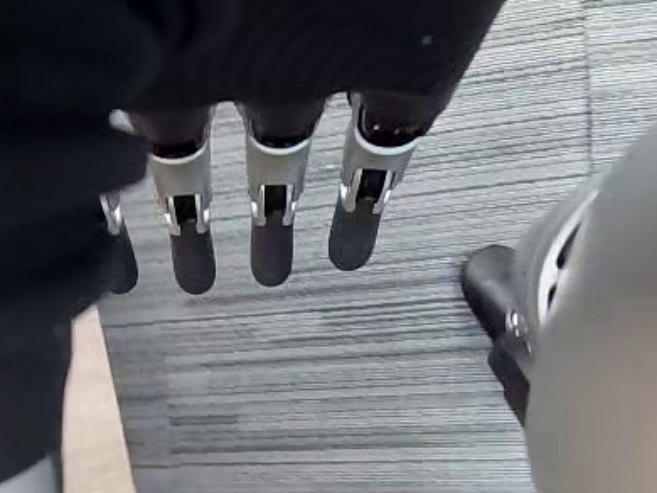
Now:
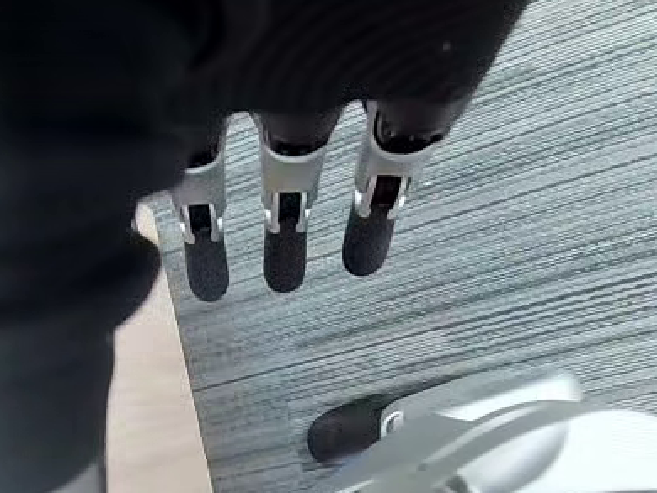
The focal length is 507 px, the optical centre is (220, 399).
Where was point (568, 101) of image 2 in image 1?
[472, 111]
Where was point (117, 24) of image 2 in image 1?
on the gripper
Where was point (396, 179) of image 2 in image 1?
on the gripper
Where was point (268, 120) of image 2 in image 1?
on the gripper
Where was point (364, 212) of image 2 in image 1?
on the gripper
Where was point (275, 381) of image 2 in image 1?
[158, 335]
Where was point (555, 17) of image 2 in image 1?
hidden
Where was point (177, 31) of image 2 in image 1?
on the gripper
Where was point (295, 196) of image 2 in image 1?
on the gripper
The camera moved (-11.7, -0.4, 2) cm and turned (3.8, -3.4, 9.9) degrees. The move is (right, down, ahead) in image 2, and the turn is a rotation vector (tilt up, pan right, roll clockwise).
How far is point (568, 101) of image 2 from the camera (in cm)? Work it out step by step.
In image 1: (472, 111)
Lens distortion: small
With the camera's turn undone = (472, 111) rotated by (-3.8, 3.4, -9.9) degrees = (449, 106)
Shift in x = 449 − 568 = -119 px
Pixels from centre = 449 − 220 = 229 px
Depth = (focal length × move right − pixels from centre × move ahead) / shift = (507 × (-11.7) − 229 × 2) / (-119) = (-5931.9 − 458) / (-119) = -6389.9 / (-119) = 53.7 cm
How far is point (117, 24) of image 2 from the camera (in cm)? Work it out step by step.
In image 1: it moves with the camera, so can't triangulate
Depth by eye ≈ 4.0 cm
